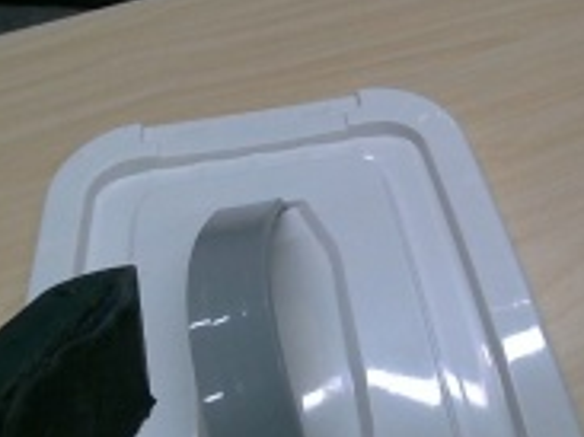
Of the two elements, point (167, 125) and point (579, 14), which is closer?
point (167, 125)

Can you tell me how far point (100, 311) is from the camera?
0.086 meters

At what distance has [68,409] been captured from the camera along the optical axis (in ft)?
0.247

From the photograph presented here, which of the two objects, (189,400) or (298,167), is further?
(298,167)

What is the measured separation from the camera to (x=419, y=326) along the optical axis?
225mm

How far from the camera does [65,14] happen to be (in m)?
1.580

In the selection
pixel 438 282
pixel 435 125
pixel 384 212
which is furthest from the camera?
pixel 435 125

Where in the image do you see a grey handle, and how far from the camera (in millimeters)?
[253, 368], 184 millimeters

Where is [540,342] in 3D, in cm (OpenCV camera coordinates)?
(7.9, 4.0, 21.2)

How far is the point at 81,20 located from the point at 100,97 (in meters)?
0.067

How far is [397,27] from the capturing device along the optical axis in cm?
34.8

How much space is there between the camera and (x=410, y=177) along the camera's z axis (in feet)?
0.891

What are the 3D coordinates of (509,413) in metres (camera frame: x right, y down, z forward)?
(0.066, 0.059, 0.202)

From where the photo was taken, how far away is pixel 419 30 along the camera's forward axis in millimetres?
344

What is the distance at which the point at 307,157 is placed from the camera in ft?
0.942

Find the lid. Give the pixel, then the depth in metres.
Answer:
(451,416), 0.203 metres

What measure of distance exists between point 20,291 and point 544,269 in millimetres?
194

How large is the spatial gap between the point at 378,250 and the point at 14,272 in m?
0.139
